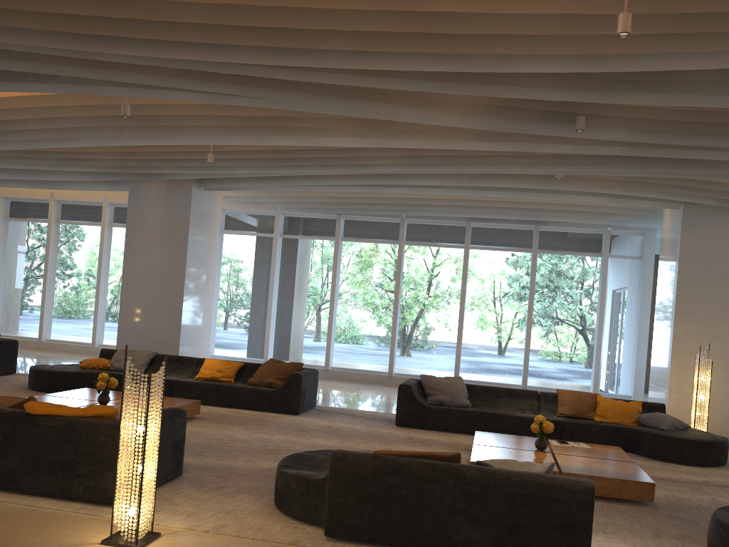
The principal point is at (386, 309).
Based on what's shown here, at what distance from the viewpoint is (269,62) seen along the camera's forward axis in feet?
17.3

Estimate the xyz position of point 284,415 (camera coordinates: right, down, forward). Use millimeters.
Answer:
(-1378, 1427, 8531)

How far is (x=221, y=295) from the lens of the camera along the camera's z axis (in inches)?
556

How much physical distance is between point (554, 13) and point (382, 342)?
9.48 metres

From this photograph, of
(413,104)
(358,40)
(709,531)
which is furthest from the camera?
(413,104)

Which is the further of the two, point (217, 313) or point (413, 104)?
point (217, 313)

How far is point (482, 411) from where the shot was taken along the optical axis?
825 cm

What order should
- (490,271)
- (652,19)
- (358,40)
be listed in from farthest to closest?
(490,271) > (358,40) > (652,19)

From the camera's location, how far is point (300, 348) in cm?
1378

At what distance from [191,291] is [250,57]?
710cm

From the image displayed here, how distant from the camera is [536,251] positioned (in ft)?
41.8

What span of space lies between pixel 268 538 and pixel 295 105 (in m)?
4.30

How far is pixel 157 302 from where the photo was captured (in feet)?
37.7

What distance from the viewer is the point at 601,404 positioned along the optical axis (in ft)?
27.5

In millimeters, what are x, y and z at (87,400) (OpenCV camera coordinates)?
(-3437, 1041, 7254)

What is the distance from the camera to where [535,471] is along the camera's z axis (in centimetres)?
411

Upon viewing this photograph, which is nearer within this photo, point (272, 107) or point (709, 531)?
point (709, 531)

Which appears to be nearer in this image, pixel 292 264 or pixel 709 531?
pixel 709 531

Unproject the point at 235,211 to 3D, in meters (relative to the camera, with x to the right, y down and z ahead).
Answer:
(-3.34, -2.19, 14.01)

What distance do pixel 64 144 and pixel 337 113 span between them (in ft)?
15.9

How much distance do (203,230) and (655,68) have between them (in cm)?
907

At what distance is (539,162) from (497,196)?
2.06 metres

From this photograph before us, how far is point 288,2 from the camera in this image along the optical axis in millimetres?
4745
